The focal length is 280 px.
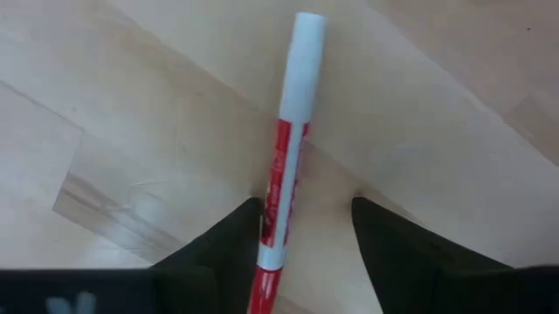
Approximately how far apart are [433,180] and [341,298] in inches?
2.51

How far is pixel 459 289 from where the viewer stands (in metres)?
0.052

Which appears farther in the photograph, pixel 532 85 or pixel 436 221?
pixel 436 221

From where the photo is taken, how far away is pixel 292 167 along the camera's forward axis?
0.089m

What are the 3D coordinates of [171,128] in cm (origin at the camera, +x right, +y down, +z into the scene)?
(-3.6, -1.0, 9.2)

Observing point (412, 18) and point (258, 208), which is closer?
point (412, 18)

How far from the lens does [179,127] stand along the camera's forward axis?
92mm

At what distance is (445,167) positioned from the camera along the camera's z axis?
9.2 cm

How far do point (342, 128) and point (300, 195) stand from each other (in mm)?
28

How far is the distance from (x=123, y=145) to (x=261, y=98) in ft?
0.166

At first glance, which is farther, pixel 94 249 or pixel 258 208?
pixel 94 249

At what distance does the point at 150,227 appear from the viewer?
0.110 meters

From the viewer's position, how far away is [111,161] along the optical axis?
9.9 cm

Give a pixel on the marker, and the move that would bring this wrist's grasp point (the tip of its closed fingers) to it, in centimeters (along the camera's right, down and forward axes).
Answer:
[284, 166], offset (-0.9, -1.6, -2.0)

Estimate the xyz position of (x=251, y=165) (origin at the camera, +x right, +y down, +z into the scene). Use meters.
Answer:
(-0.010, 0.003, 0.096)

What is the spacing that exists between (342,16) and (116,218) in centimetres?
10.7

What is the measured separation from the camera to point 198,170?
9.8 cm

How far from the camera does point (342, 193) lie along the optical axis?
0.098 metres
